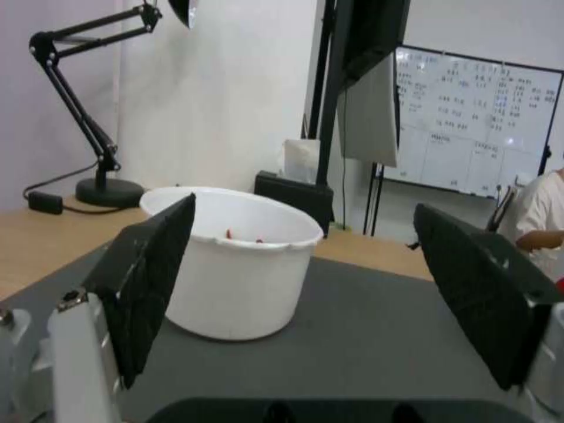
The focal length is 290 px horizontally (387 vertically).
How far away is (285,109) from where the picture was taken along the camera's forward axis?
2.692 ft

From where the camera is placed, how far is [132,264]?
0.268 ft

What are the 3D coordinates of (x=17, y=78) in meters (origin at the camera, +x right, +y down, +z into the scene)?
(-0.732, -0.276, 0.781)

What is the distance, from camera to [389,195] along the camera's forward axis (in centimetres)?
298.2

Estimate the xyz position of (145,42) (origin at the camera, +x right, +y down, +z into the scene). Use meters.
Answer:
(-0.386, -0.361, 0.803)

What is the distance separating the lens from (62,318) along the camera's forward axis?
6.8 cm

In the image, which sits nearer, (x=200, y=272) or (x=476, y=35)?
(x=200, y=272)

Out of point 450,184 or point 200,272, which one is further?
point 450,184

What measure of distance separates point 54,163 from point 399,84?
2.689m

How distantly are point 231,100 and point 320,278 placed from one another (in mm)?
504

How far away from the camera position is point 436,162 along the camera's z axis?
2.807 meters

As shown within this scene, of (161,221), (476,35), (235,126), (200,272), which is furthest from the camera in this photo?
(476,35)

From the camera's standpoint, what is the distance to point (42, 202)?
53.4 cm

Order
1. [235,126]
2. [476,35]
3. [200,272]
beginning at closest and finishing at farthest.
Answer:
[200,272] < [235,126] < [476,35]

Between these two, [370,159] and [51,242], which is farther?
[370,159]

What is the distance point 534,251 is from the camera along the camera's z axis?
5.709 feet

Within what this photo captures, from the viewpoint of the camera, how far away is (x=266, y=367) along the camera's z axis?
29.1 centimetres

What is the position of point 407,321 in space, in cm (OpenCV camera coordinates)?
(18.8, 12.4, 42.6)

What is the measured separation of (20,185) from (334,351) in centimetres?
97.5

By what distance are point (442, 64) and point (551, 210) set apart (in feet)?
4.421

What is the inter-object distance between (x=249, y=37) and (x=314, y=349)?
0.686m

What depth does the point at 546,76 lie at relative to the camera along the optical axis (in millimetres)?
2653

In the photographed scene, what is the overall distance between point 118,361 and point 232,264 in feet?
0.671
